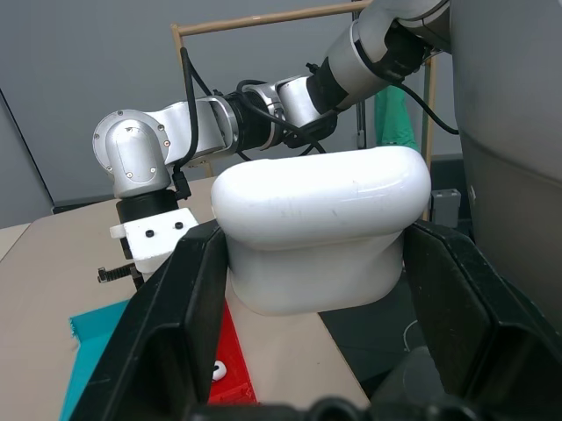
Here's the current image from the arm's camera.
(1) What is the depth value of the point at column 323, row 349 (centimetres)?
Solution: Somewhere near 28.4 cm.
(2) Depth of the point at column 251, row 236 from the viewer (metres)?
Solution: It's 0.081 m away.
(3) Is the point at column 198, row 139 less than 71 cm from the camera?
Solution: yep
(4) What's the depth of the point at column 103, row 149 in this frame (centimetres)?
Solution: Looks like 27.1 cm.
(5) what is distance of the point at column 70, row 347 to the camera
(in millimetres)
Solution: The point at column 70, row 347 sits about 323 mm away.
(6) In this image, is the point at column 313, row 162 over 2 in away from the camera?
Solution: yep
